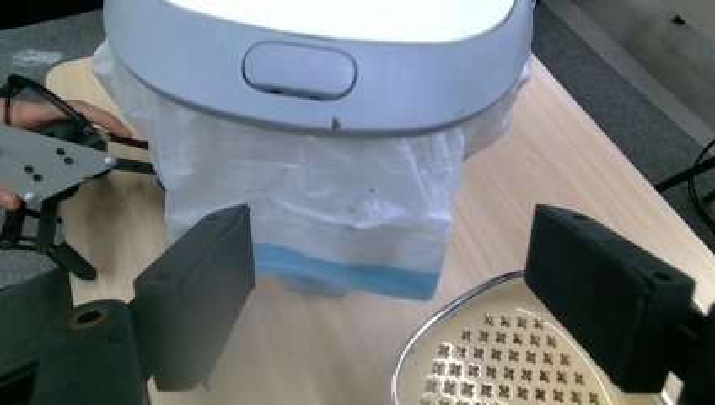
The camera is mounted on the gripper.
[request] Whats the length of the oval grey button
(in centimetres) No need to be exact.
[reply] About 4 cm
